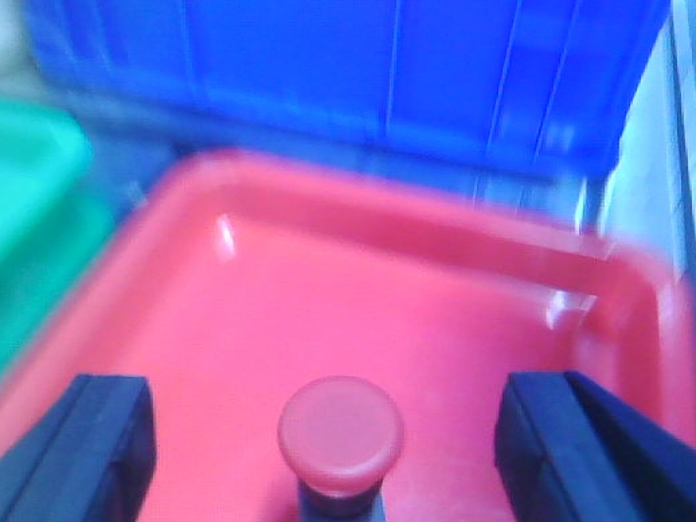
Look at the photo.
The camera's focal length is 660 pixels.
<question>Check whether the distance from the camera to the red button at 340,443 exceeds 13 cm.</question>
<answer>yes</answer>
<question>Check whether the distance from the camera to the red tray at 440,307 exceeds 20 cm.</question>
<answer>yes</answer>
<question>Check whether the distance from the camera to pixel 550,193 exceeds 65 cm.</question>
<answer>no</answer>
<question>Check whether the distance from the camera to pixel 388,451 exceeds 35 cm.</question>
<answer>no</answer>
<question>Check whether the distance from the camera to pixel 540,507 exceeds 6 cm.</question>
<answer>yes</answer>
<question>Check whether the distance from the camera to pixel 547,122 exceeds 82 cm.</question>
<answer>no</answer>
